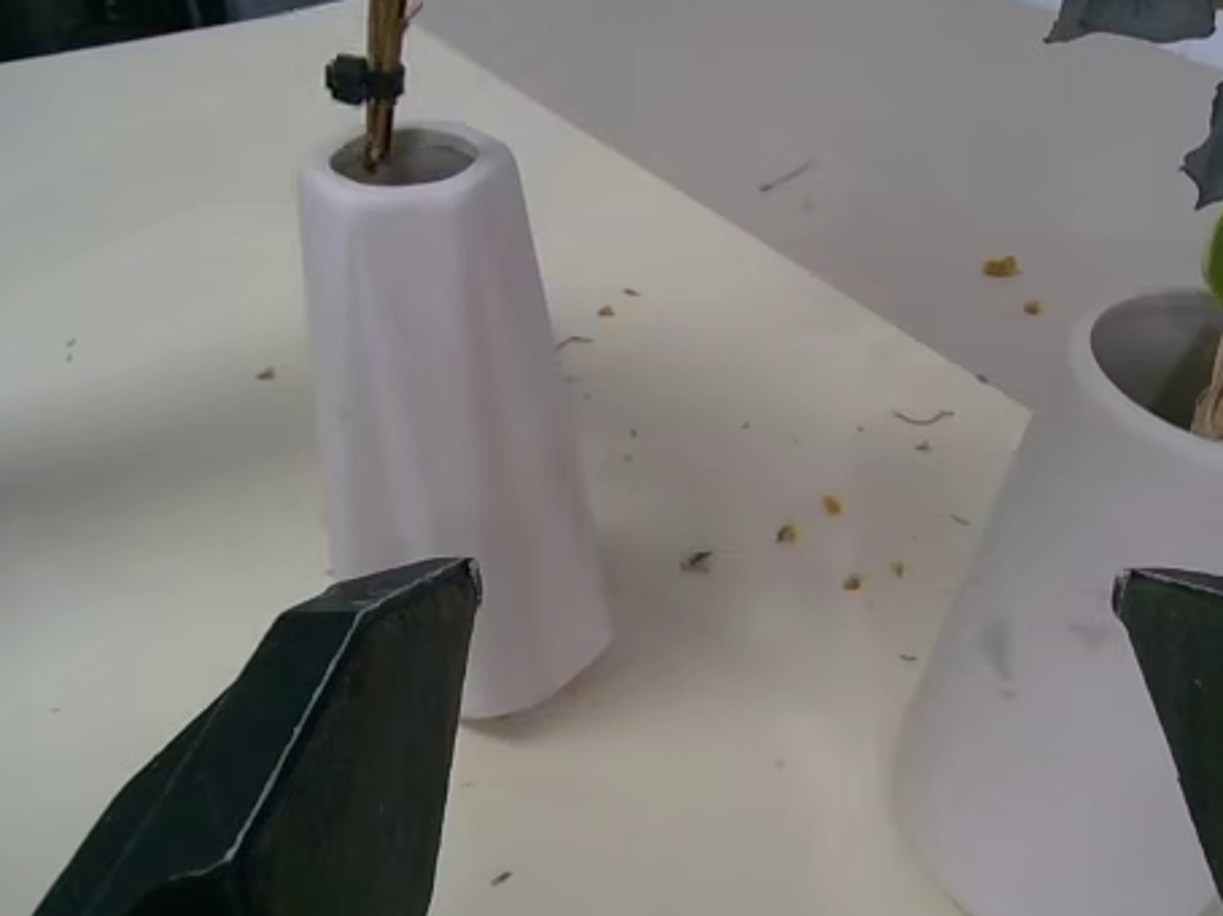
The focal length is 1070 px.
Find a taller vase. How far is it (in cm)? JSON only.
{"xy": [445, 437], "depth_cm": 23.8}
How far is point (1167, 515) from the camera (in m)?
0.180
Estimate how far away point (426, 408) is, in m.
0.233
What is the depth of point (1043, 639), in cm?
20.3
